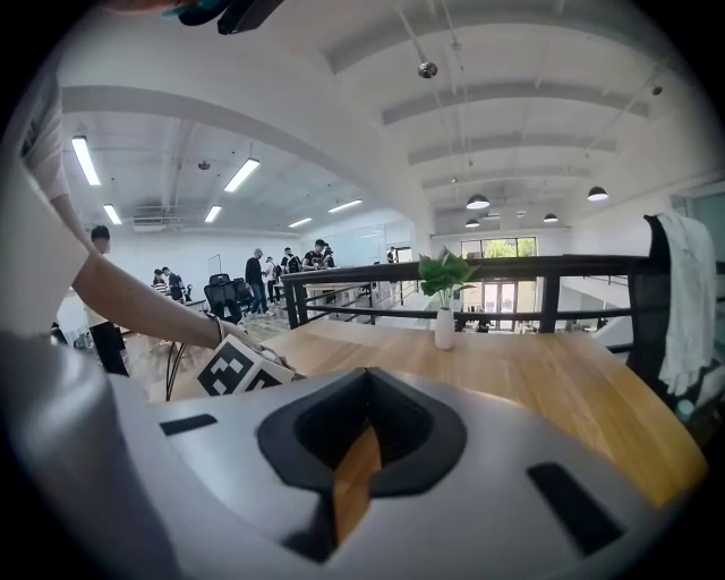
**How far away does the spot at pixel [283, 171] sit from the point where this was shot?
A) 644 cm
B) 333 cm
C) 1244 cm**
B)

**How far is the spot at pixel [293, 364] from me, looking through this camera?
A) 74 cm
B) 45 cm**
B)

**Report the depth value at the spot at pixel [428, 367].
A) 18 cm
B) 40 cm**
B)

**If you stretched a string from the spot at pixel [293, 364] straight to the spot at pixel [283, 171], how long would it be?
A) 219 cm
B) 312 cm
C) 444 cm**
C)

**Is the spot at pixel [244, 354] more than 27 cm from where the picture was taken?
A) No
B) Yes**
A)

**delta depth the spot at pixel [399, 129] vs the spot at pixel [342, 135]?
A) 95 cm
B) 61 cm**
A)

